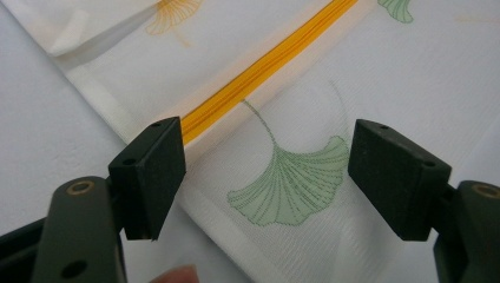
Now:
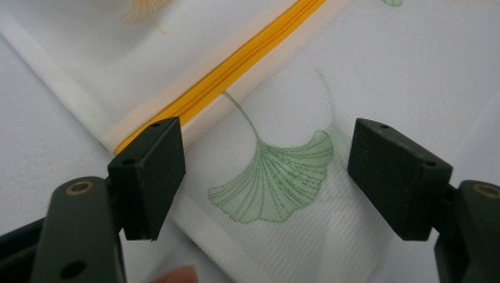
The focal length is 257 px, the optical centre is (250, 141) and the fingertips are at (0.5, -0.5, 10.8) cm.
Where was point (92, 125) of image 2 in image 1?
[120, 129]
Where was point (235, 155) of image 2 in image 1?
[254, 160]
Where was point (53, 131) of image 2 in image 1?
[83, 133]
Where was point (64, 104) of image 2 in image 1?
[94, 108]
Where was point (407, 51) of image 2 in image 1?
[417, 64]
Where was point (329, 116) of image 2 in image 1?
[344, 123]
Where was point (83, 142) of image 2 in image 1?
[110, 143]
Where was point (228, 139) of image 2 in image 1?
[246, 145]
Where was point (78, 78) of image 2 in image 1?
[107, 85]
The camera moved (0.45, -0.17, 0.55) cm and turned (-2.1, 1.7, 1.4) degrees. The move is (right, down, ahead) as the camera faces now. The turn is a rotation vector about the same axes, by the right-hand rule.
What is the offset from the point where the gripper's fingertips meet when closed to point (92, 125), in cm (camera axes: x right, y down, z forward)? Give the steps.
Match in image 1: (120, 129)
Lens distortion: small
With the camera's turn undone = (120, 129) rotated by (2.1, -1.7, -1.4) degrees = (110, 123)
Shift in x = 110 - 92 = 18 px
Pixels from centre = 110 - 250 = -140 px
Depth = (focal length * move right - pixels from centre * move ahead) / shift = (257 * 0.45 - (-140) * 0.55) / 18 = (115.65 - (-77)) / 18 = 192.65 / 18 = 10.7 cm
Right of the camera = (x - centre x) * depth / focal length = (92 - 250) * 10.7 / 257 = -6.6 cm
Down from the camera = (y - centre y) * depth / focal length = (125 - 141) * 10.7 / 257 = -0.7 cm
From the fingertips = (right, down, depth) - fingertips = (-6.6, -0.7, 10.7) - (0.5, -0.5, 10.8) = (-7.1, -0.2, -0.1) cm
Between the fingers? no
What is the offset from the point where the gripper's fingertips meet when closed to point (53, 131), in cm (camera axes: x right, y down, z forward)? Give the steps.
Match in image 1: (83, 133)
Lens distortion: small
With the camera's turn undone = (83, 133) rotated by (2.1, -1.7, -1.4) degrees = (71, 128)
Shift in x = 71 - 53 = 18 px
Pixels from centre = 71 - 250 = -179 px
Depth = (focal length * move right - pixels from centre * move ahead) / shift = (257 * 0.45 - (-179) * 0.55) / 18 = (115.65 - (-98.45)) / 18 = 214.1 / 18 = 11.9 cm
Right of the camera = (x - centre x) * depth / focal length = (53 - 250) * 11.9 / 257 = -9.1 cm
Down from the camera = (y - centre y) * depth / focal length = (131 - 141) * 11.9 / 257 = -0.5 cm
From the fingertips = (right, down, depth) - fingertips = (-9.1, -0.5, 11.9) - (0.5, -0.5, 10.8) = (-9.6, 0.0, 1.1) cm
Between the fingers? no
